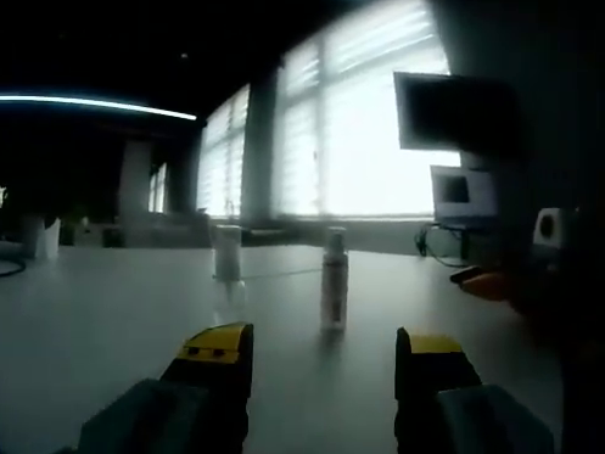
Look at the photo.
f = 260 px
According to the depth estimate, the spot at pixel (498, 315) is 26 centimetres from the camera.
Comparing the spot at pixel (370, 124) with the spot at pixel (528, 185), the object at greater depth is the spot at pixel (370, 124).
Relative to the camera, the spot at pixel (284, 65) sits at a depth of 251 centimetres.
